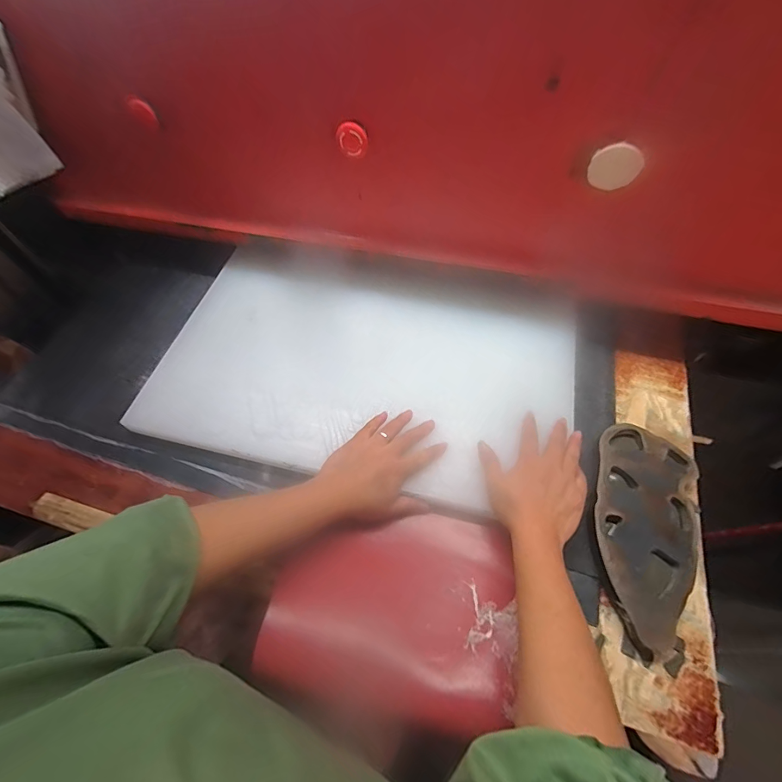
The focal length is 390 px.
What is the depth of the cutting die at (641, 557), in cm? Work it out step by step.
Endpoints: (638, 426), (656, 663)
True size ≈ 27.5 cm
Size in pixels = √((656 - 638)² + (663 - 426)²) = 238 px
Distance = focal length × true size / size in pixels = 390 × 27.5 / 238 = 45.1 cm
